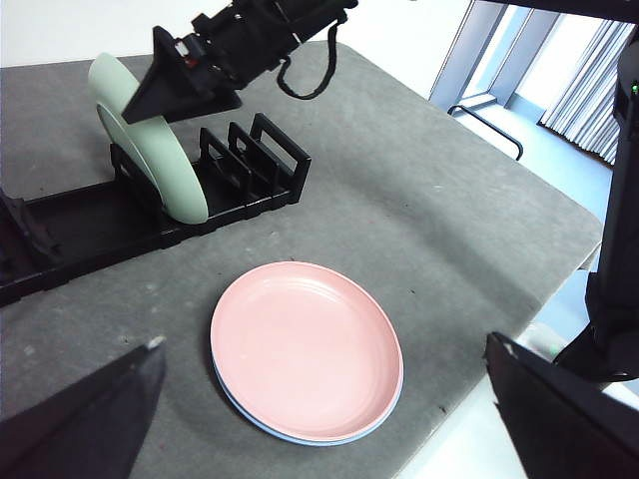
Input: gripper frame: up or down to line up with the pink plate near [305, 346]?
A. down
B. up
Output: A
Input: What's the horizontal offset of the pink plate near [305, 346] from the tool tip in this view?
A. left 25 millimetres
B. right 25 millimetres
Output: A
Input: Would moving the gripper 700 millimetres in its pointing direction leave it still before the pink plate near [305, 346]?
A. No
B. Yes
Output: A
